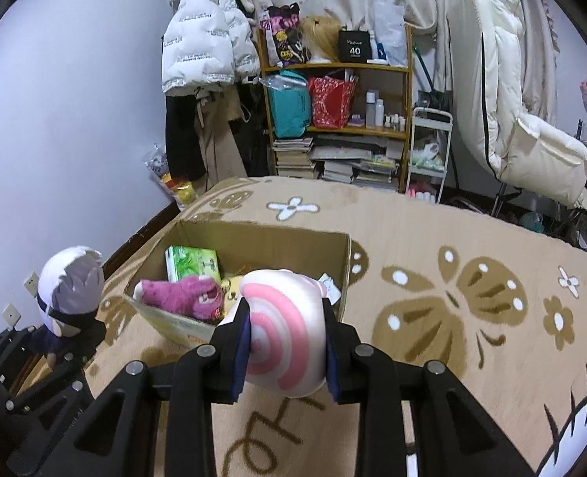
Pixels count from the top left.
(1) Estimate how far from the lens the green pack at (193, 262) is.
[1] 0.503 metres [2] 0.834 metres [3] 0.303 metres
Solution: 3
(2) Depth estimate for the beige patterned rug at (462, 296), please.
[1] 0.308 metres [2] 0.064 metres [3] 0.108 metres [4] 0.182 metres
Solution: 1
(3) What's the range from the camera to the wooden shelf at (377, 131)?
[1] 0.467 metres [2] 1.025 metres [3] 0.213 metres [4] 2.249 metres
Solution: 2
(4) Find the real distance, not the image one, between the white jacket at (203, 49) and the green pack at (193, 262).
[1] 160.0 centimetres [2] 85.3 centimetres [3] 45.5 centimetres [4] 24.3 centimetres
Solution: 2
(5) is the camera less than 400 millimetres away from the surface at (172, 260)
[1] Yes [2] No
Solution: 1
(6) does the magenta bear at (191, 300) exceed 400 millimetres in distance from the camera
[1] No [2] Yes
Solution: 1
